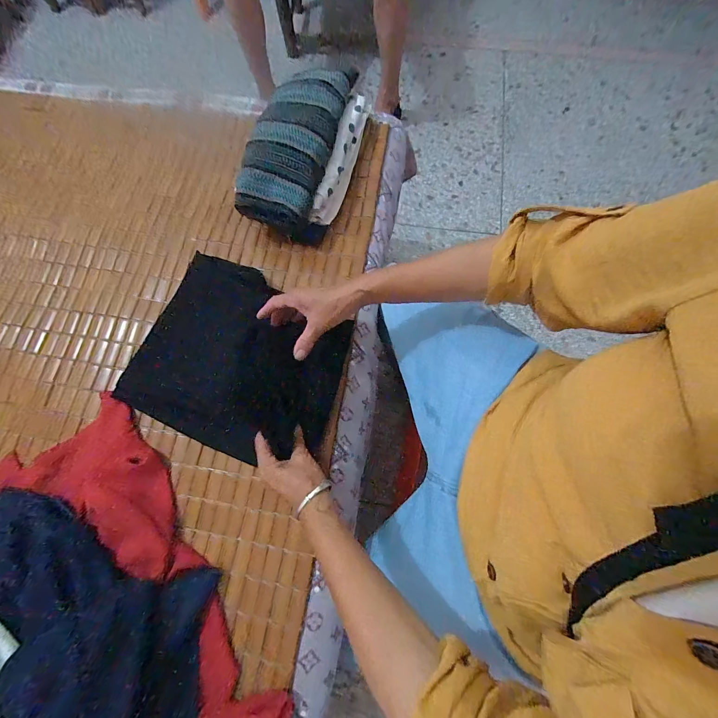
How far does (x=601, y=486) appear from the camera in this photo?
0.683ft

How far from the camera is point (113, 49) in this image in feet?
5.003

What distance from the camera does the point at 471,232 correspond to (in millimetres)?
1102

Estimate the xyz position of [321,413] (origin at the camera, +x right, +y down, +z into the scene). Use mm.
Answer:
(-57, 82, 491)

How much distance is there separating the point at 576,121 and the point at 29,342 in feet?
6.026

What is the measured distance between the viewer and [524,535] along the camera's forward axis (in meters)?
0.261

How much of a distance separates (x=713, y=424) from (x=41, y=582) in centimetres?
67.2

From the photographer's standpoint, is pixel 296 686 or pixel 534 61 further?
pixel 534 61

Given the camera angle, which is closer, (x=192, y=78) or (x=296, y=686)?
(x=296, y=686)

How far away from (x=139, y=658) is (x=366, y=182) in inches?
29.50

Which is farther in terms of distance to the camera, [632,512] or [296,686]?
[296,686]

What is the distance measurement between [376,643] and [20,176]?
3.142 feet

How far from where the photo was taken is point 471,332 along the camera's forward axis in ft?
1.465

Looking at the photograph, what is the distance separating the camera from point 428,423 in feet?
1.476

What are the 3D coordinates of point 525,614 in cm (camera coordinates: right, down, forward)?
(13.3, 20.4, 26.2)

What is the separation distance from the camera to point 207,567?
0.447 metres

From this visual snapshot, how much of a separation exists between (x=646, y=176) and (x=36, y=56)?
2.665 m

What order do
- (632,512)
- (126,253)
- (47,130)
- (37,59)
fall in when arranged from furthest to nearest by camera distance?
(37,59) → (47,130) → (126,253) → (632,512)

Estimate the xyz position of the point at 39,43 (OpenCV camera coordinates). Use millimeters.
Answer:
(-1446, -1427, 1481)

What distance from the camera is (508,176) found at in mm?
1181

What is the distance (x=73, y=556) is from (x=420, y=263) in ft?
1.908

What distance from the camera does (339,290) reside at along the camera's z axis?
0.405 meters

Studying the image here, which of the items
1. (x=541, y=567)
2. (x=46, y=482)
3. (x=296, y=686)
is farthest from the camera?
(x=46, y=482)
